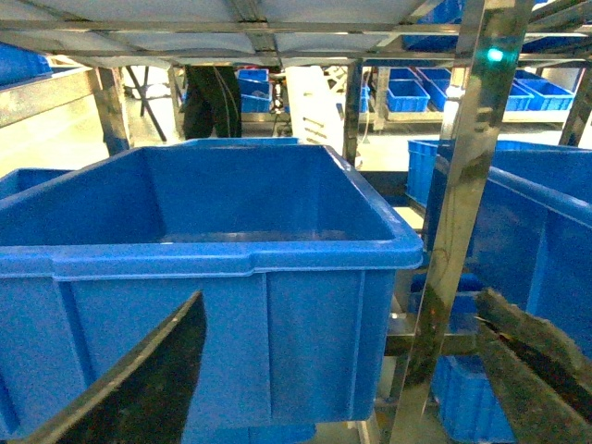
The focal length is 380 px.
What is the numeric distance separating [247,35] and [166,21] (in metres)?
0.119

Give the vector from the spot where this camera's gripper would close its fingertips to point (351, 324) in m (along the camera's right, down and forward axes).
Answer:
(0.026, 0.046, 0.168)

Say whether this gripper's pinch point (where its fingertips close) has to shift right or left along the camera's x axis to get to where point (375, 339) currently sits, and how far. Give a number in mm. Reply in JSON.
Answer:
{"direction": "right", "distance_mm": 45}

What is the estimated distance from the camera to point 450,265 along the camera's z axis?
392 mm

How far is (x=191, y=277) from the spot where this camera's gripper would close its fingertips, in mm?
149

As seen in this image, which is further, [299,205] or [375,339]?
[299,205]

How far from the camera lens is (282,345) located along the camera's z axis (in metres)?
0.270

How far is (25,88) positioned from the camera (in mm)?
710

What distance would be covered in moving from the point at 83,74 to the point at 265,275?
91.4 centimetres

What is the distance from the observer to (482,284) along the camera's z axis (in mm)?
529

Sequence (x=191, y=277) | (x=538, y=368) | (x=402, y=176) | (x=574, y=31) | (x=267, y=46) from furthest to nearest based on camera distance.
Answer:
(x=402, y=176) > (x=267, y=46) > (x=574, y=31) > (x=191, y=277) > (x=538, y=368)

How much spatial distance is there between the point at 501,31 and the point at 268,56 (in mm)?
571

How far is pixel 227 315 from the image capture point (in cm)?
25.3

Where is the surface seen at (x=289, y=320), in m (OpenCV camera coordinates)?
(-0.010, 0.064, 0.261)

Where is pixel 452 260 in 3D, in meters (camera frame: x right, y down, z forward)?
(0.157, 0.033, 0.389)

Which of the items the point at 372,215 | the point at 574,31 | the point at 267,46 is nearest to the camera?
the point at 372,215

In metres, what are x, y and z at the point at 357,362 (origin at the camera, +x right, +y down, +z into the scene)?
(0.042, 0.102, 0.284)

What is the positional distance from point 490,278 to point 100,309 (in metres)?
0.468

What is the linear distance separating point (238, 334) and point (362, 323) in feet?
0.292

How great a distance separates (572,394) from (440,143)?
12.74 inches

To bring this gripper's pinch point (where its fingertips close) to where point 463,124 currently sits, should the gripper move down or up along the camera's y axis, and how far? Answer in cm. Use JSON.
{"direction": "up", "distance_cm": 11.4}

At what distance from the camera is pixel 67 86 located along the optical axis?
0.829 meters

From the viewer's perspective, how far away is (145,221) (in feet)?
2.103

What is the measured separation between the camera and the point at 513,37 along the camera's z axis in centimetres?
28.9

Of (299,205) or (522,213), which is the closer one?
(522,213)

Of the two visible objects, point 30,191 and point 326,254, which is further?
point 30,191

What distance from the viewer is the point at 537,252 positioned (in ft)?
1.316
